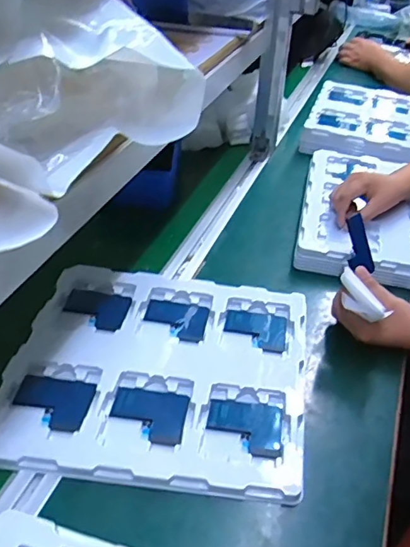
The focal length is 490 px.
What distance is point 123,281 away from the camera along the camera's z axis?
2.117 ft

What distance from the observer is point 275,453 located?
46.6 centimetres

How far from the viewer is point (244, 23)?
815 millimetres

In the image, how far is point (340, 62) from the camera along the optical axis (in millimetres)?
1320

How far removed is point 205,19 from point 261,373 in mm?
612

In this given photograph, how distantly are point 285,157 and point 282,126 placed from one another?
0.315 feet

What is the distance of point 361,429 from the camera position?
0.507 meters

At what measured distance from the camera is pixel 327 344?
23.36 inches

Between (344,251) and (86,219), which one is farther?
(344,251)

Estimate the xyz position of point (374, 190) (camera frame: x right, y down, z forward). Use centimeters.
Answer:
(24.0, -11.6, 67.7)

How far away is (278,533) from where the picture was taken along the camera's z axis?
411 mm

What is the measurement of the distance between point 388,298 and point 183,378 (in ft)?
0.822

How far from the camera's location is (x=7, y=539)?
0.348 m

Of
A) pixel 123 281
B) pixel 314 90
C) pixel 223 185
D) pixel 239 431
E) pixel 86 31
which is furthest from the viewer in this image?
pixel 314 90

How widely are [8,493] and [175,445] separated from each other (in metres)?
0.154

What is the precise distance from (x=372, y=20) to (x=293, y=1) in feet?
3.076

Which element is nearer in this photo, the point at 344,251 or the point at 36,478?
the point at 36,478

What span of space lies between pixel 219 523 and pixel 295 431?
12.0 centimetres

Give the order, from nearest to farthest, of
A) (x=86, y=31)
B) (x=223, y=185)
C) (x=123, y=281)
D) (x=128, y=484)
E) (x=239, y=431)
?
1. (x=86, y=31)
2. (x=128, y=484)
3. (x=239, y=431)
4. (x=123, y=281)
5. (x=223, y=185)

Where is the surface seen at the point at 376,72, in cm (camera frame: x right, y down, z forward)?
(43.8, -51.0, 124.1)

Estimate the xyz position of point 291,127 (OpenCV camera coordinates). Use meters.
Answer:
(0.177, -0.294, 0.997)

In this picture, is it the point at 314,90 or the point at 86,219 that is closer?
the point at 86,219

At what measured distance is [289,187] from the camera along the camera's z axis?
87.4cm
